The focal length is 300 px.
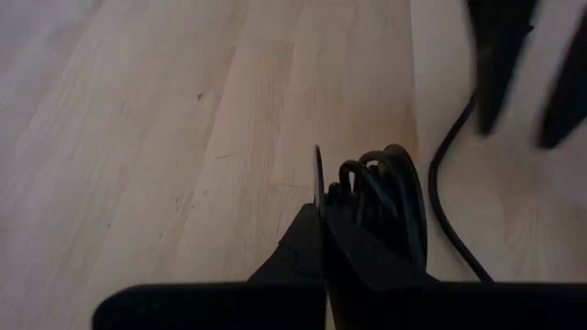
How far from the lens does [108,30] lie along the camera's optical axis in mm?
237

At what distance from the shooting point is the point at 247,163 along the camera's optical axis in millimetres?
180

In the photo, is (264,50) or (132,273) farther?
(264,50)

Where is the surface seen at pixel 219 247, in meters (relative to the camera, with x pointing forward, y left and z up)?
(0.159, 0.041, -0.043)

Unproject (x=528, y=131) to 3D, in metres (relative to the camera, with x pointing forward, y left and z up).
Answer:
(0.182, -0.144, 0.022)

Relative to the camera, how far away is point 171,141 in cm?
18.9

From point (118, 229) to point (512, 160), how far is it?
23.1cm

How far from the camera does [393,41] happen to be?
8.60 inches

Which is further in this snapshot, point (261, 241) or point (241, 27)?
point (241, 27)

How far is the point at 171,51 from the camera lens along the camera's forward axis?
223 millimetres

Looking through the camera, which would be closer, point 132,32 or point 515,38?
point 515,38

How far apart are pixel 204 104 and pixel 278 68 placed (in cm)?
5.8

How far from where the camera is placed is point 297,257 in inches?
2.63

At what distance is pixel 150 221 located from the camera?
166mm

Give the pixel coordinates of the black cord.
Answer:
(385,198)

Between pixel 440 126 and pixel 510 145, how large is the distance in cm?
4.2

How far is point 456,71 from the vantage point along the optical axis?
8.02 inches

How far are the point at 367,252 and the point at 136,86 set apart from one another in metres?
0.206
